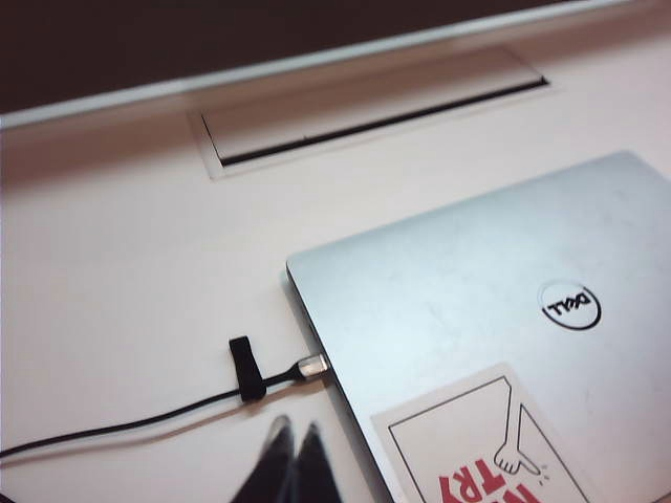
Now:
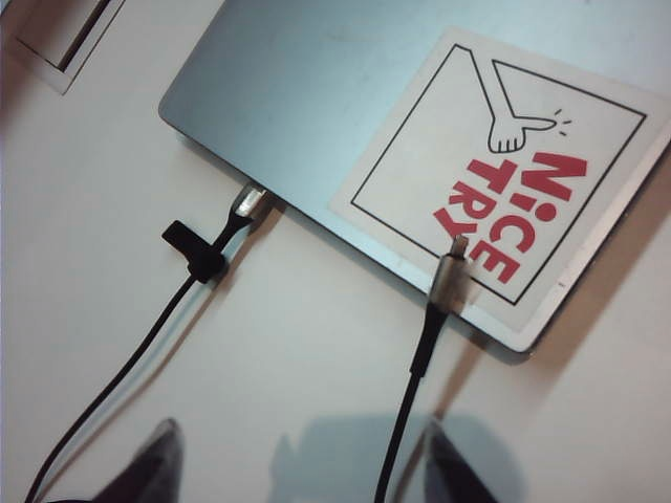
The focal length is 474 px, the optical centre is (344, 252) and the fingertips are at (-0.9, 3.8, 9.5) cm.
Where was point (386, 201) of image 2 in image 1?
[412, 444]
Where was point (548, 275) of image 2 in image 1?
out of view
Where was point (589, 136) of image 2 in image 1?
[554, 496]
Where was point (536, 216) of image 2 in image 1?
out of view
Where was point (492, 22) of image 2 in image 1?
[532, 379]
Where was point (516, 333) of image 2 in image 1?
out of view
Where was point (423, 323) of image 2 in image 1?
out of view
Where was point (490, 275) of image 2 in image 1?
out of view
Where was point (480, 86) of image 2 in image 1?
[506, 415]
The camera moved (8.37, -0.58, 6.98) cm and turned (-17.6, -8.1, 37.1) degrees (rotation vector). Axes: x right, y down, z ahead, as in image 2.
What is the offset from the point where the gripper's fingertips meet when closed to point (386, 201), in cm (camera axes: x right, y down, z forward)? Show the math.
Same point in image 1: (412, 444)
Lens distortion: small
Without the rotation = (412, 444) rotated by (17.6, 8.1, -37.1) degrees = (530, 205)
Parallax in x = 530 - 386 = 144 px
Pixels from centre = 530 - 344 = 186 px
Depth = (focal length * move right - pixels from centre * move ahead) / parallax = (474 * 8.37 - 186 * 6.98) / 144 = (3967.38 - 1298.28) / 144 = 2669.1 / 144 = 18.5 cm
Right of the camera = (x - centre x) * depth / focal length = (386 - 344) * 18.5 / 474 = 1.6 cm
Down from the camera = (y - centre y) * depth / focal length = (201 - 252) * 18.5 / 474 = -2.0 cm
From the fingertips = (right, down, depth) - fingertips = (1.6, -2.0, 18.5) - (-0.9, 3.8, 9.5) = (2.5, -5.8, 9.0) cm
If I closed now, would that point be between the fingertips? no
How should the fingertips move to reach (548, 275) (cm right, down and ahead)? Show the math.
Same point in image 1: out of view, so can't triangulate
Estimated depth ~ 15.7 cm
Right of the camera = (x - centre x) * depth / focal length = (548 - 344) * 15.7 / 474 = 6.8 cm
Down from the camera = (y - centre y) * depth / focal length = (275 - 252) * 15.7 / 474 = 0.8 cm
From the fingertips = (right, down, depth) - fingertips = (6.8, 0.8, 15.7) - (-0.9, 3.8, 9.5) = (7.7, -3.0, 6.2) cm
If I closed now, would that point be between the fingertips? no
